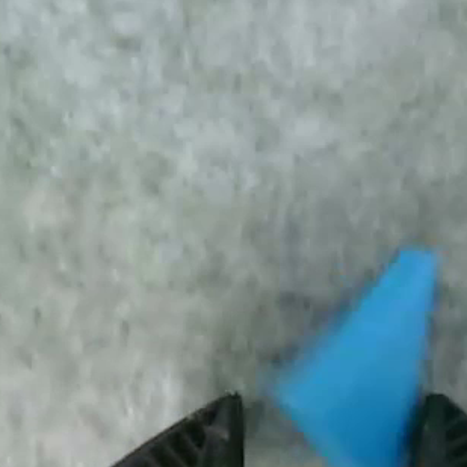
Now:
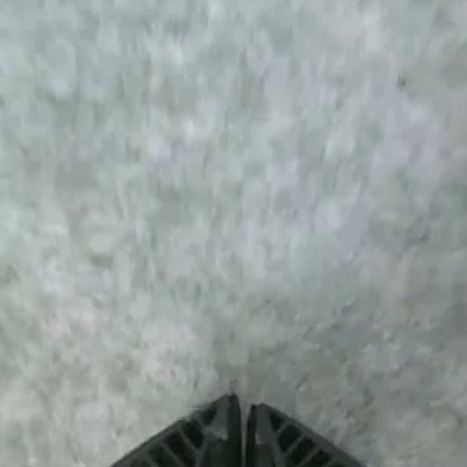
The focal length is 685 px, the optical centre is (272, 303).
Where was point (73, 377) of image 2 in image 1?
[101, 180]
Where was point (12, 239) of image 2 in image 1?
[26, 18]
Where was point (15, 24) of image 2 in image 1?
out of view
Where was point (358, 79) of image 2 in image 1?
out of view
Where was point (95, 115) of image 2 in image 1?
out of view
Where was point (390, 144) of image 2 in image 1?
out of view
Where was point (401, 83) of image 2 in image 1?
out of view
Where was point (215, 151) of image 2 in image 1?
out of view
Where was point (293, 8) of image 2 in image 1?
out of view
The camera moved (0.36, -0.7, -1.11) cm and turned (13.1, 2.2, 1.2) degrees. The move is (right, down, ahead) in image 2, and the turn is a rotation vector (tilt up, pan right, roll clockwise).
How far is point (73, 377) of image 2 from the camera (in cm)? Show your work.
Match in image 1: (101, 180)
Lens distortion: small
Without the rotation = (101, 180) rotated by (-13.1, -2.2, -1.2) degrees = (74, 341)
Shift in y = 341 - 377 = -36 px
Pixels from centre = 341 - 303 = 38 px
Depth = (focal length * move down - pixels from centre * move ahead) / shift = (685 * (-0.7) - 38 * (-1.11)) / (-36) = (-479.5 - (-42.18)) / (-36) = -437.32 / (-36) = 12.1 cm
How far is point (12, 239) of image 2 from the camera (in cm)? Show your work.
Match in image 1: (26, 18)
Lens distortion: small
Without the rotation = (26, 18) rotated by (-13.1, -2.2, -1.2) degrees = (9, 191)
Shift in y = 191 - 239 = -48 px
Pixels from centre = 191 - 303 = -112 px
Depth = (focal length * move down - pixels from centre * move ahead) / shift = (685 * (-0.7) - (-112) * (-1.11)) / (-48) = (-479.5 - 124.32) / (-48) = -603.82 / (-48) = 12.6 cm
